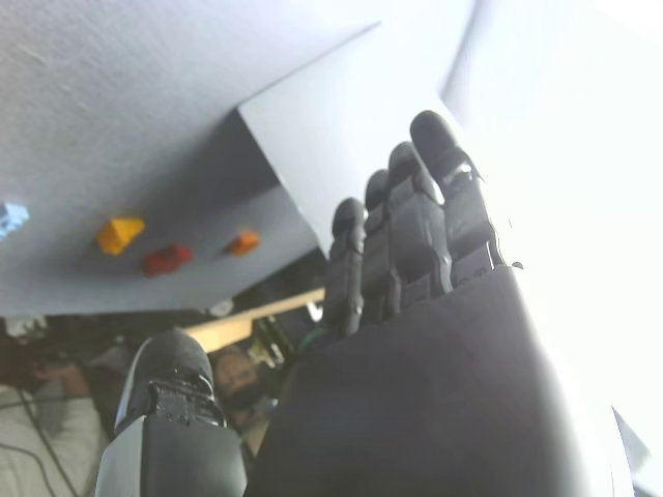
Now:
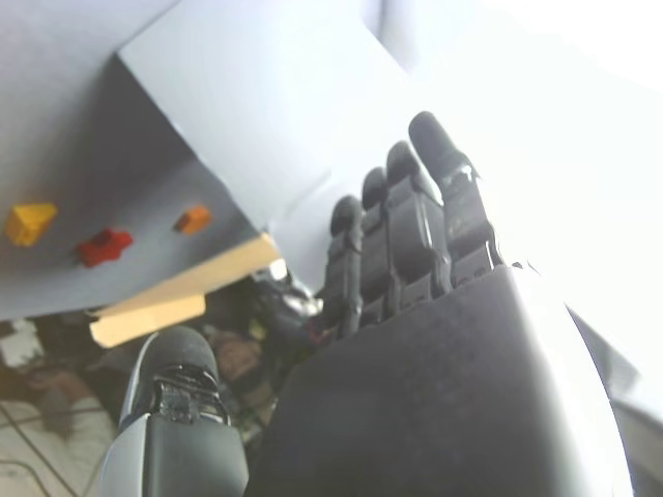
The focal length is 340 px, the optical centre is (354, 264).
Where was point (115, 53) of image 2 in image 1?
[236, 107]
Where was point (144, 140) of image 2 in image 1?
[231, 175]
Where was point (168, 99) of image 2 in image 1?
[276, 154]
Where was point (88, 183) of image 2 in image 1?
[175, 206]
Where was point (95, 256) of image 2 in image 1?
[159, 268]
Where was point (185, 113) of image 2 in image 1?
[289, 167]
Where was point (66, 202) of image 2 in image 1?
[153, 220]
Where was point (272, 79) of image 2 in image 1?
[367, 149]
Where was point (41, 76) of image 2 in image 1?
[175, 121]
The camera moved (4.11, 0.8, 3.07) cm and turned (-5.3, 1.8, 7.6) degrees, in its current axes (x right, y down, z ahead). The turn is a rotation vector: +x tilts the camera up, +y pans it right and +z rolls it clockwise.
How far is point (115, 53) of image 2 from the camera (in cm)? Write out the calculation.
Same point in image 1: (236, 107)
Lens distortion: small
Without the rotation = (236, 107) rotated by (5.3, -1.8, -7.6) degrees = (195, 84)
Parallax in x = 195 - 115 = 80 px
Pixels from centre = 195 - 354 = -159 px
Depth = (focal length * move right - pixels from centre * move ahead) / parallax = (340 * 4.11 - (-159) * 3.07) / 80 = (1397.4 - (-488.13)) / 80 = 1885.53 / 80 = 23.6 cm
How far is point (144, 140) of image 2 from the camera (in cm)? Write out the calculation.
Same point in image 1: (231, 175)
Lens distortion: small
Without the rotation = (231, 175) rotated by (5.3, -1.8, -7.6) degrees = (202, 158)
Parallax in x = 202 - 144 = 58 px
Pixels from centre = 202 - 354 = -152 px
Depth = (focal length * move right - pixels from centre * move ahead) / parallax = (340 * 4.11 - (-152) * 3.07) / 58 = (1397.4 - (-466.64)) / 58 = 1864.04 / 58 = 32.1 cm
